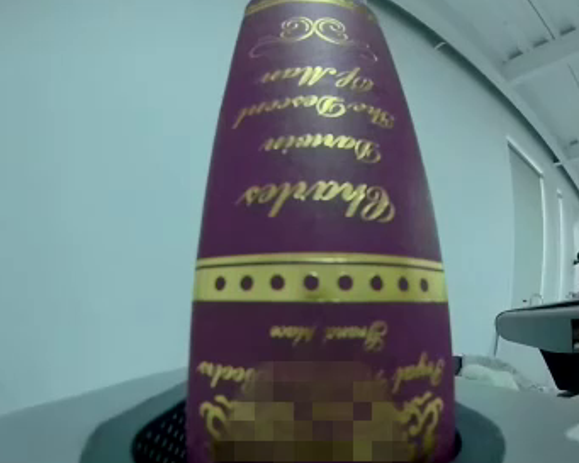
### Does the photo show a maroon book? True or false?
true

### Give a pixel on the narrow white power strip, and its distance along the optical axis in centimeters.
The camera can't see the narrow white power strip from here.

